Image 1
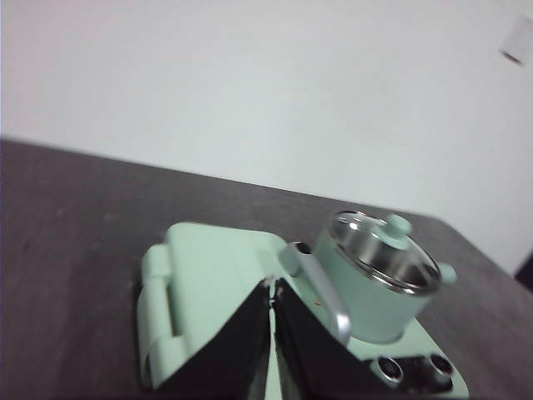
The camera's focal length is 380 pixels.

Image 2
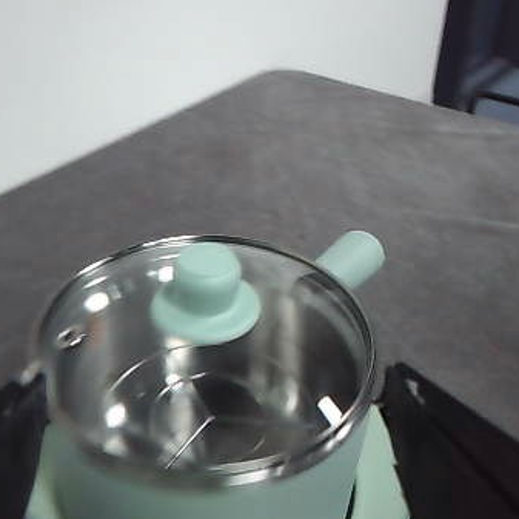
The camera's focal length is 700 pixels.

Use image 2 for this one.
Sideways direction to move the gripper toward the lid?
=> Left
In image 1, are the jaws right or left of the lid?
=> Left
